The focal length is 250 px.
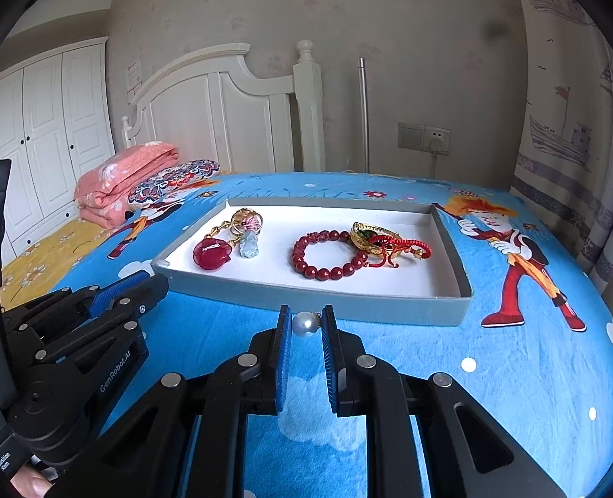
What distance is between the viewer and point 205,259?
0.237 metres

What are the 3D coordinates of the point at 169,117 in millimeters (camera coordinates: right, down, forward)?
(-733, -713, 1043)

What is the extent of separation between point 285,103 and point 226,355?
852 millimetres

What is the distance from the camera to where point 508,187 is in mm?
595

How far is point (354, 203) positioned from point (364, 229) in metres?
0.058

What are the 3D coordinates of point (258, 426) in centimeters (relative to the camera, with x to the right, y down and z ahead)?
(-2.8, 10.5, 11.6)

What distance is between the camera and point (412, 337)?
0.163m

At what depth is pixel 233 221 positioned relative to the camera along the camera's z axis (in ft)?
0.949

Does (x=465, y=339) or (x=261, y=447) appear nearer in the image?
(x=261, y=447)

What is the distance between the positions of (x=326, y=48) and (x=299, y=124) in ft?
1.021

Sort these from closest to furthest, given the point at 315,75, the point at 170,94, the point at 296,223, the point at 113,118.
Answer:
the point at 296,223, the point at 315,75, the point at 170,94, the point at 113,118

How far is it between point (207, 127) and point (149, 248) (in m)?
0.894

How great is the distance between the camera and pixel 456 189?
16.71 inches

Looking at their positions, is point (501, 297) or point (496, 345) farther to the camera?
point (501, 297)

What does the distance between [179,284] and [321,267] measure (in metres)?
0.139

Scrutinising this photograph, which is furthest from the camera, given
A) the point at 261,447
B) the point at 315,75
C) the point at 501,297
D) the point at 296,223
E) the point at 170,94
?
the point at 170,94

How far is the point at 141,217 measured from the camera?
41.1 centimetres

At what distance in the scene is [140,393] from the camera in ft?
0.418

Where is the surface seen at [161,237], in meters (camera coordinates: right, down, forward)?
(-0.223, -0.019, 0.335)

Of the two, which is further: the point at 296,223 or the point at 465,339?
the point at 296,223

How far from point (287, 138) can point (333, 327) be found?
86.9cm

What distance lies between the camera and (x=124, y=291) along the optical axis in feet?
0.449

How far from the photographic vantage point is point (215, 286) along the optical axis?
0.198 meters
